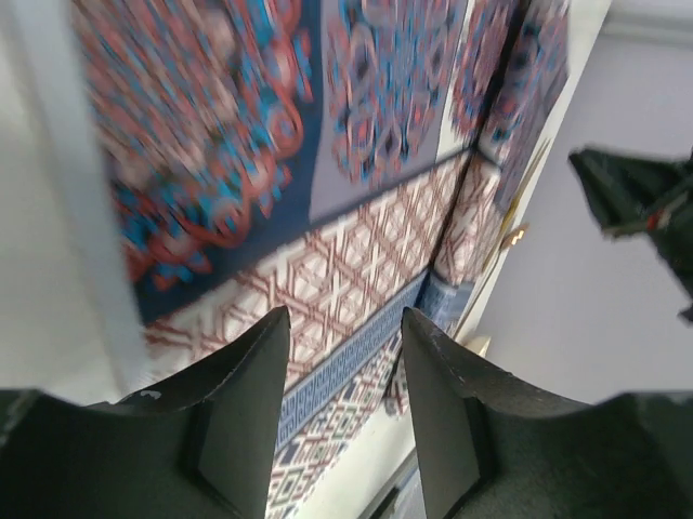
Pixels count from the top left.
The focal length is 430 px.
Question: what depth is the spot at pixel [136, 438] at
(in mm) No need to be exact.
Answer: About 47 mm.

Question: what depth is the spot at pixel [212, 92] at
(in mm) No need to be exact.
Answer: About 106 mm.

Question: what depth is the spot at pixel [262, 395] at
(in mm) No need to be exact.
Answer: About 105 mm.

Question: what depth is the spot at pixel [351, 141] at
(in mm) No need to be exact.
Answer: About 167 mm.

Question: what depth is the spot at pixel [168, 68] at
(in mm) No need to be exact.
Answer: About 94 mm.

